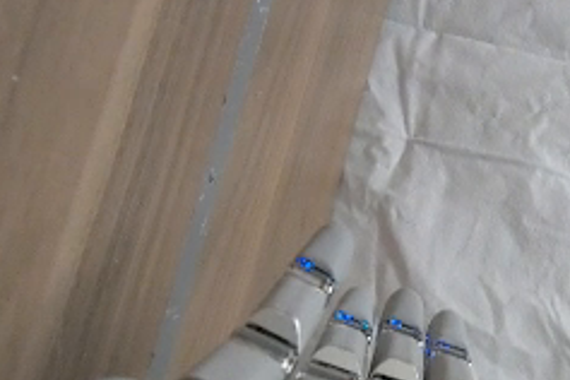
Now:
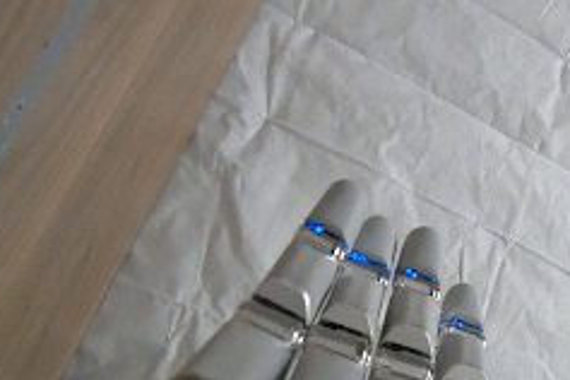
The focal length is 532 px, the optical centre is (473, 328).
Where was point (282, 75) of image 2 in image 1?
[415, 90]
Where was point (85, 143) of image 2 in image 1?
[264, 206]
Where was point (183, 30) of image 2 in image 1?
[328, 62]
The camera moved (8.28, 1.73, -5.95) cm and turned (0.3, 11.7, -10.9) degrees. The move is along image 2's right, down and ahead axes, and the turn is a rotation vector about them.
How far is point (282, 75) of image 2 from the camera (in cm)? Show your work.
In image 1: (415, 90)
Lens distortion: small, but non-square pixels can throw off triangulation
Depth by eye ≈ 56.9 cm
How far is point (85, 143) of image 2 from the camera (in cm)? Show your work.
In image 1: (264, 206)
Lens distortion: small, but non-square pixels can throw off triangulation
Depth by eye ≈ 36.0 cm
